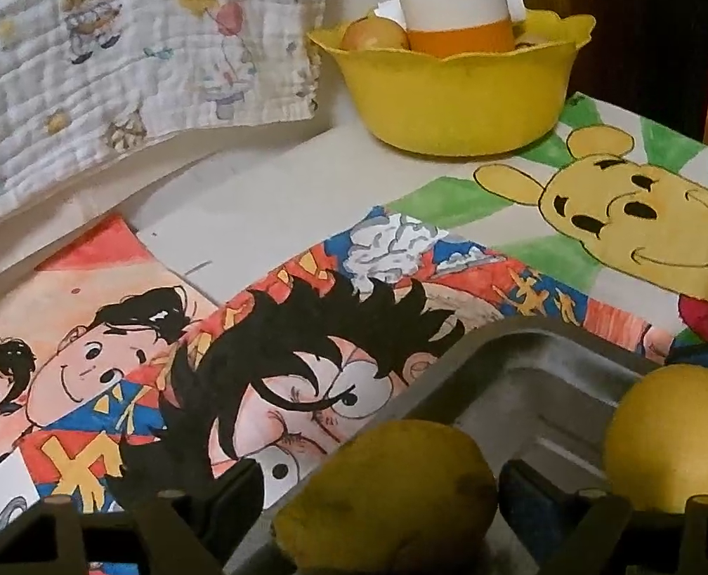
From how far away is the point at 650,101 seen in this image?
1.835 feet

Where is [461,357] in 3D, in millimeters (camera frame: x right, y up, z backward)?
(47, -30, -223)

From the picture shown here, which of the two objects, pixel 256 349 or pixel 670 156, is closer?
pixel 256 349

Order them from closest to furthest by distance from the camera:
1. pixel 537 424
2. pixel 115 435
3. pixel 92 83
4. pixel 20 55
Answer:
pixel 537 424
pixel 115 435
pixel 20 55
pixel 92 83

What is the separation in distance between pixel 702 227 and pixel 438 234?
184 millimetres

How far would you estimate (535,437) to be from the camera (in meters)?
0.196

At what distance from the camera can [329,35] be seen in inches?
15.16

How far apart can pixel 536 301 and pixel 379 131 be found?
0.206m

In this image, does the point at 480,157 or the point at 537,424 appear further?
the point at 480,157

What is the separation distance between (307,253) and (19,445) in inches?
7.95

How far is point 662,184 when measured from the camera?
1.095ft

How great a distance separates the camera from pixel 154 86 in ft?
1.068

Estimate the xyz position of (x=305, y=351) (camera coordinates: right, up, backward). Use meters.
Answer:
(-0.024, -0.031, -0.255)

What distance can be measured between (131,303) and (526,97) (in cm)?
30.0

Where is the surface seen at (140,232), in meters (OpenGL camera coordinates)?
(-0.167, 0.046, -0.382)

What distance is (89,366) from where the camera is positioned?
10.88 inches

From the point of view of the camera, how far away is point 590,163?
367mm

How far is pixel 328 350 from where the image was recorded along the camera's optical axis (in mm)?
254

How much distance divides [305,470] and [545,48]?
283mm

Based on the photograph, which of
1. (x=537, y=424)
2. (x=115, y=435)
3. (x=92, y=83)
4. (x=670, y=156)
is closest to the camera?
(x=537, y=424)

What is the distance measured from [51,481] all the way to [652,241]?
1.195 feet

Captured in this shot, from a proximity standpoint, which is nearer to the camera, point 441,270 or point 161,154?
point 441,270

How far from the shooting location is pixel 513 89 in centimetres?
32.4
